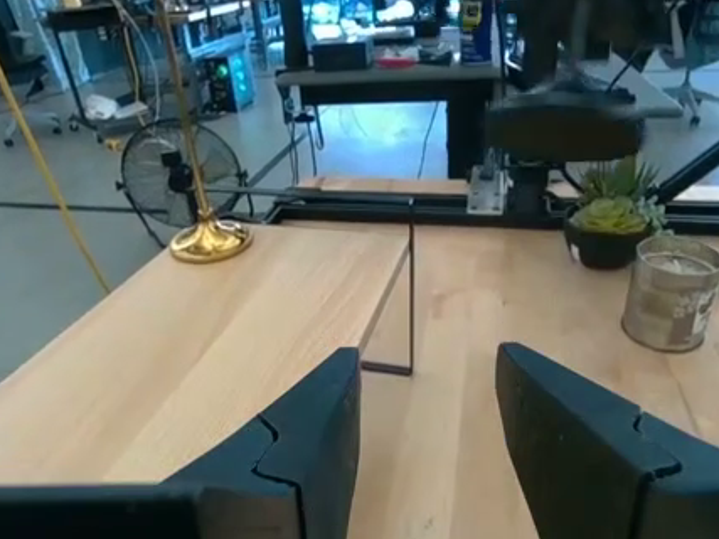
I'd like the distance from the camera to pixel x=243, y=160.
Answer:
Depth: 349.3 centimeters.
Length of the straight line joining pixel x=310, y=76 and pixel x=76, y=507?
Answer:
About 113.2 centimeters, straight-line.
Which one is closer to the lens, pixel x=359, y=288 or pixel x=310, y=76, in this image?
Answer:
That would be pixel x=359, y=288.
